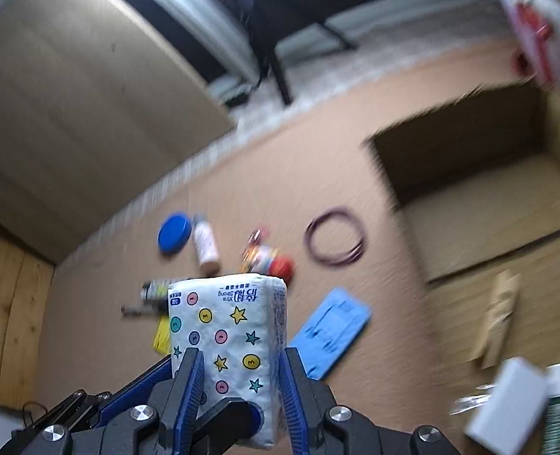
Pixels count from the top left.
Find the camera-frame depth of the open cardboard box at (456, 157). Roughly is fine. 20 centimetres
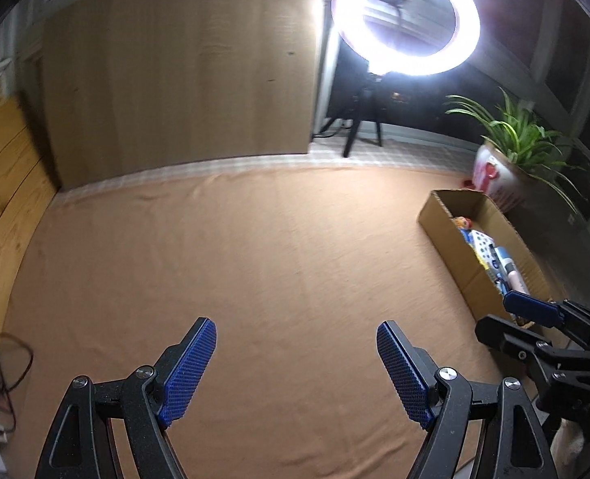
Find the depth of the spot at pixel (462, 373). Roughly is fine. 22 centimetres
